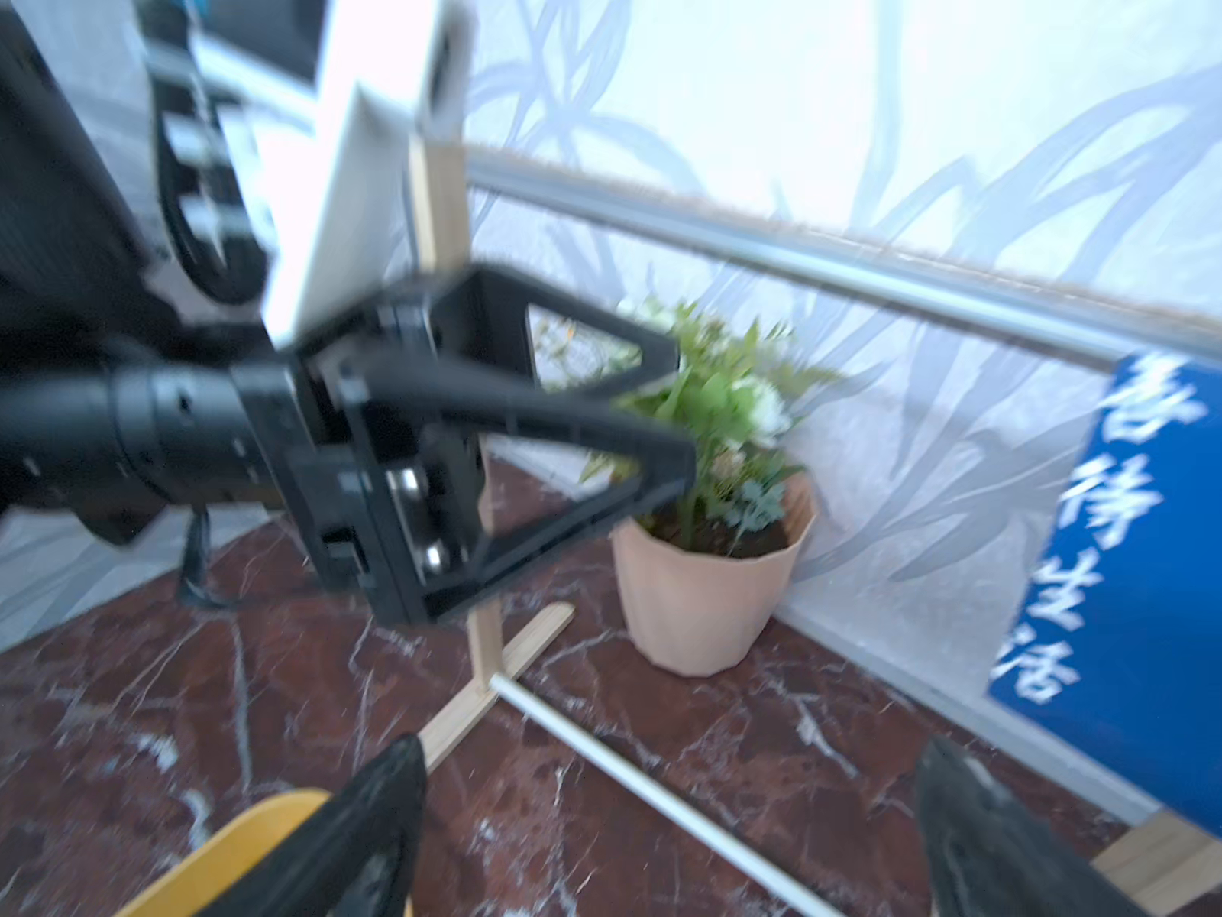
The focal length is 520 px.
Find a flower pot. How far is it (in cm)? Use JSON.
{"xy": [700, 603], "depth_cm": 46.0}
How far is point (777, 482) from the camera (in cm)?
53.1
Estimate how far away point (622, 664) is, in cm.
55.0
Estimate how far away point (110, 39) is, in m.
0.46
